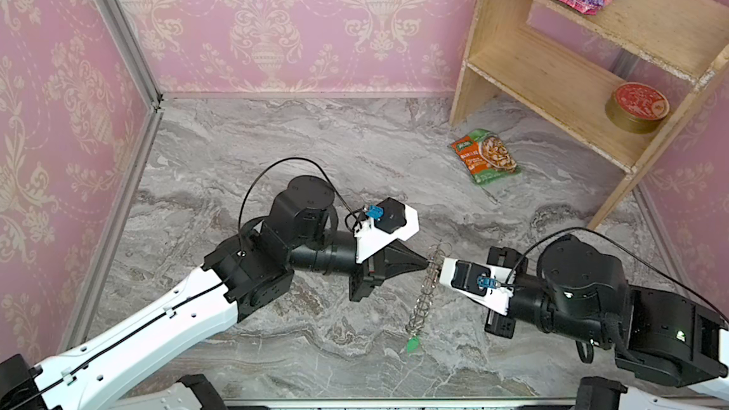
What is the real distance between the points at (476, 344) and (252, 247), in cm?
49.7
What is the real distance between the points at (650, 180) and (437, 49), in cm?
58.0
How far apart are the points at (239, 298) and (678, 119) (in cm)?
68.1
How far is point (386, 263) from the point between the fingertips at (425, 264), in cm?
7.7
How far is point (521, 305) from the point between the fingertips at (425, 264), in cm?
14.2
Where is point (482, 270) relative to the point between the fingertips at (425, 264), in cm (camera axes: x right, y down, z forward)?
4.1, -3.0, -13.6
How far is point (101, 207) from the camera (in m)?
1.039
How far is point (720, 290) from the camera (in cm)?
88.3
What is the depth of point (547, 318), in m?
0.517
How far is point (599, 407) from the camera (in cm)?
64.9
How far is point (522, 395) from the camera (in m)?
0.785
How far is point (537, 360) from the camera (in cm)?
82.2
